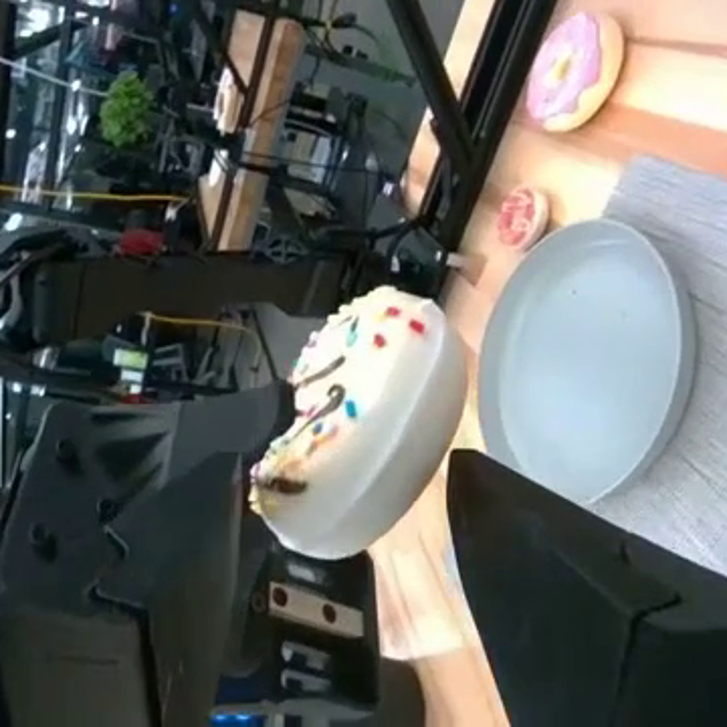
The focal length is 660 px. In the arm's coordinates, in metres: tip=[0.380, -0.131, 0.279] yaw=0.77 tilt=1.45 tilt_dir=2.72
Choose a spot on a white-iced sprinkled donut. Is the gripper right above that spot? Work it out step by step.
White-iced sprinkled donut: at (370, 412)
Going straight down, the gripper lands at: (350, 484)
Error right in the picture ≈ 0.021 m
Error up in the picture ≈ -0.004 m
Picture right, in the arm's axes = (cos(yaw), sin(yaw)) = (cos(0.77), sin(0.77)) = (0.718, 0.696)
Picture up, in the arm's axes = (-sin(yaw), cos(yaw)) = (-0.696, 0.718)
Move = error right · picture right + error up · picture up = 0.021 · (0.718, 0.696) + (-0.004) · (-0.696, 0.718) = (0.018, 0.012) m
Goal = tip + move = (0.380, -0.131) + (0.018, 0.012) = (0.398, -0.119) m
Length of the move = √(0.018² + 0.012²) = 0.022 m
Lined up (within 0.02 m)? 0.022 ≥ 0.02, so no
